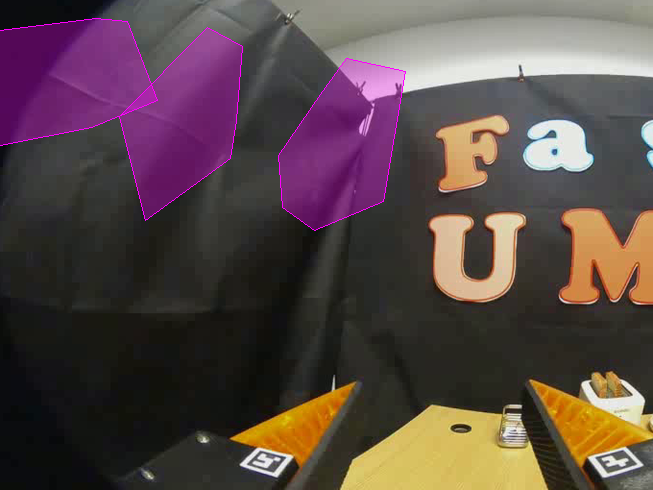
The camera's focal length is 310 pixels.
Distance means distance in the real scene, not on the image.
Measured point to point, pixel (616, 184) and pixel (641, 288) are 14.4 in apart.
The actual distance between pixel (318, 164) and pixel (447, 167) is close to 17.3 in.
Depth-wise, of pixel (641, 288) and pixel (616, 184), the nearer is pixel (641, 288).
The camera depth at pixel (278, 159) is 34.6 in.
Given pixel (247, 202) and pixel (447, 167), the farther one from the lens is pixel (447, 167).
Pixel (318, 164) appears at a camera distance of 40.1 in.
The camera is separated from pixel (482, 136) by 37.2 in.
